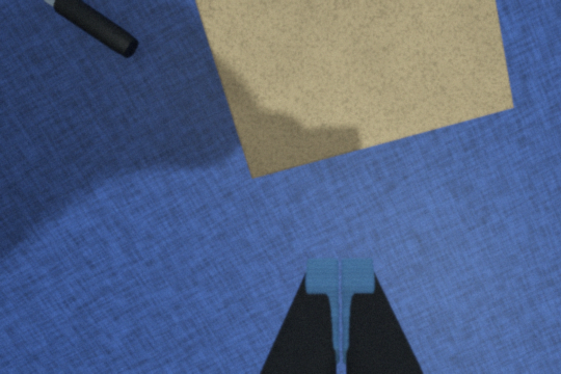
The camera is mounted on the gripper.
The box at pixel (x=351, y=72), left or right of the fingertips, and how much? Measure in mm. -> right: 5
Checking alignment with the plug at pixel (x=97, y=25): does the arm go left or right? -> left
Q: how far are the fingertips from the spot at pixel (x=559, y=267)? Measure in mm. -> 179
